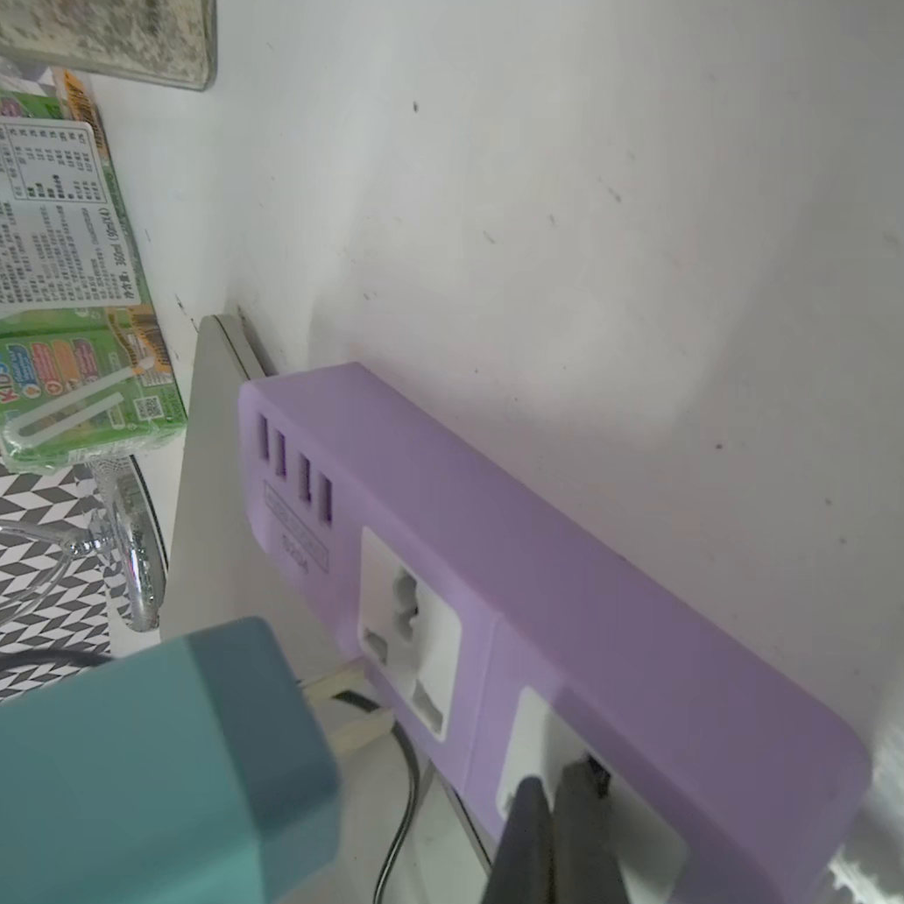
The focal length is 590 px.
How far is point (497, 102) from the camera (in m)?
0.11
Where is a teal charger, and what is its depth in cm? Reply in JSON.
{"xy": [145, 788], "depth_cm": 8.7}
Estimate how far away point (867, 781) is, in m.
0.09
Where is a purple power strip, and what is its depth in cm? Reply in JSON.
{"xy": [730, 756], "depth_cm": 8.0}
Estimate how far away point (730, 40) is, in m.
0.08
